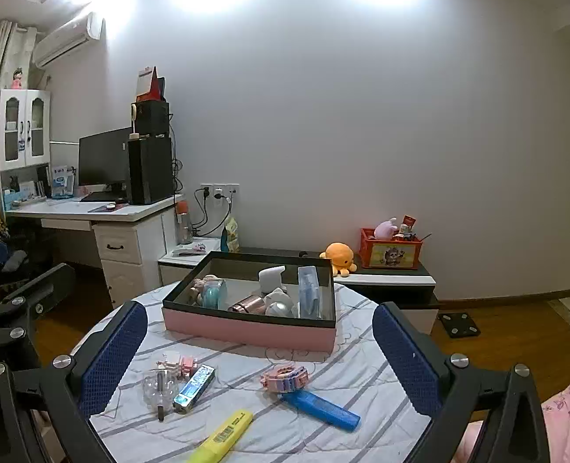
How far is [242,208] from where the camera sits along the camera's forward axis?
1.601 metres

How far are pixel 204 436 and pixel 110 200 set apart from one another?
158.3 centimetres

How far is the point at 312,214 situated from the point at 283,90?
0.736m

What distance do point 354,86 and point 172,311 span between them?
4.731ft

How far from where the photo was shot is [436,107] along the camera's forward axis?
129.5 cm

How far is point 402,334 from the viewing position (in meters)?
0.085

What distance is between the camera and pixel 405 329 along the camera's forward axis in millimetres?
86

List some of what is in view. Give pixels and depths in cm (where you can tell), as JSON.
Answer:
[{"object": "small blue tube", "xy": [194, 387], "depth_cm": 28.4}, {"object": "blue-handled brush", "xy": [307, 396], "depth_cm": 28.2}, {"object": "clear bottle", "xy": [158, 391]}, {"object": "striped cloth", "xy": [307, 443], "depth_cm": 22.5}, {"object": "white bottle", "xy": [272, 275], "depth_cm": 53.1}, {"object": "yellow highlighter", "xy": [219, 442], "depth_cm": 20.9}]

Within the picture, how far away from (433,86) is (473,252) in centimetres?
109.2

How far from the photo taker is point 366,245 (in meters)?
1.370

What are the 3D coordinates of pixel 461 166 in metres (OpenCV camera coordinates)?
(1.098, -0.389, 1.372)

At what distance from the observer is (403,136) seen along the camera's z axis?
1374mm

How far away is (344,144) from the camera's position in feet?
4.693

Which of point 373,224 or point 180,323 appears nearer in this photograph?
point 180,323

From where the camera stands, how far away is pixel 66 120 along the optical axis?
1.560 m

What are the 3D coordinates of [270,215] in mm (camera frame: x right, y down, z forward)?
(-85, -95, 1593)

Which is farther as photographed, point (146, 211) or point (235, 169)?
point (235, 169)

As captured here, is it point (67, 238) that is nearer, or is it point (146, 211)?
point (146, 211)
